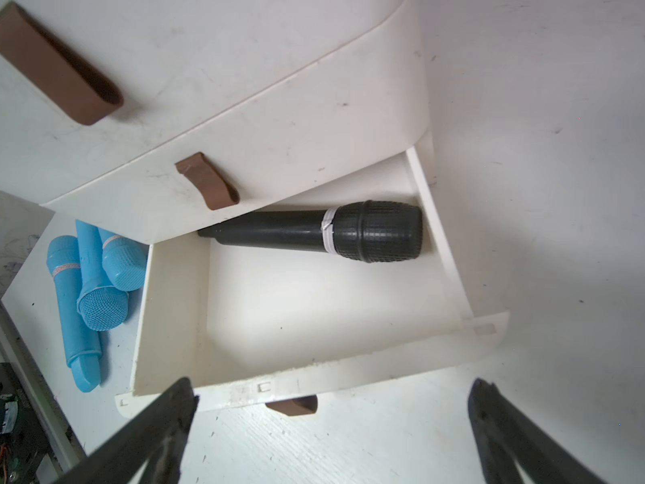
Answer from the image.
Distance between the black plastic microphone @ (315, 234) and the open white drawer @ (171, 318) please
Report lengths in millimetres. 150 mm
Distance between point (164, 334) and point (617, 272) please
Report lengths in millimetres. 336 mm
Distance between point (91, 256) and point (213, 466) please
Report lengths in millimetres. 294 mm
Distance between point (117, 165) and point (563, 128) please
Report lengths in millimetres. 316 mm
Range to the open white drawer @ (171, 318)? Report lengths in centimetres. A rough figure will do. 25 cm
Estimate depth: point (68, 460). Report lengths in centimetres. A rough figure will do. 31 cm
